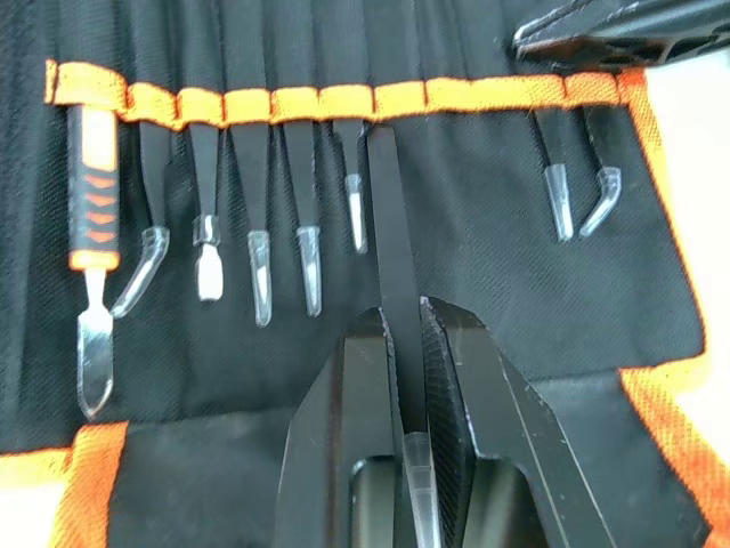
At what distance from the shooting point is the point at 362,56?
14.1 centimetres

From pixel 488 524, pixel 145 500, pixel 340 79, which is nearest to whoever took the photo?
pixel 488 524

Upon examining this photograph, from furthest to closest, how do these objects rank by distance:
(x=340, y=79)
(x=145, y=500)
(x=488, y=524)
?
1. (x=340, y=79)
2. (x=145, y=500)
3. (x=488, y=524)

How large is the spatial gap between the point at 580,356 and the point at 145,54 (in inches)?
6.03

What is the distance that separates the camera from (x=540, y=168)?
0.141m

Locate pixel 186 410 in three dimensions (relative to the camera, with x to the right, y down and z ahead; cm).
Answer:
(-4.5, 3.5, 11.4)

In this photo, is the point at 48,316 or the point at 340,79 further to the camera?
the point at 340,79

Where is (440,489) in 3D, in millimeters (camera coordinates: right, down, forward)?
(12, 35, 71)

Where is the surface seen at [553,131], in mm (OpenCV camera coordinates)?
(60, -45, 143)

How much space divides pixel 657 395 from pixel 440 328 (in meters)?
0.091

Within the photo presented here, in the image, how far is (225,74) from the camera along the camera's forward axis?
0.133 meters

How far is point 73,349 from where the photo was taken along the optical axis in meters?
0.114

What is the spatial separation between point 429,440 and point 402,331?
2.2 centimetres

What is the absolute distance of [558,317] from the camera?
13.0 centimetres

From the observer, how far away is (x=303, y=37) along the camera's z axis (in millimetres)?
140

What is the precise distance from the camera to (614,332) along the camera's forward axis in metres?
0.132

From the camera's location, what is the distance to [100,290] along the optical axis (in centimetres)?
11.5

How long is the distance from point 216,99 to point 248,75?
0.49 inches

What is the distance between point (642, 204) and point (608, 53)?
4.7 centimetres

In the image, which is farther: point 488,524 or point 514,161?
point 514,161

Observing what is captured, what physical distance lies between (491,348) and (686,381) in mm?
96

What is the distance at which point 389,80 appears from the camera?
0.141 meters

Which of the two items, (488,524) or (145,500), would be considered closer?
(488,524)
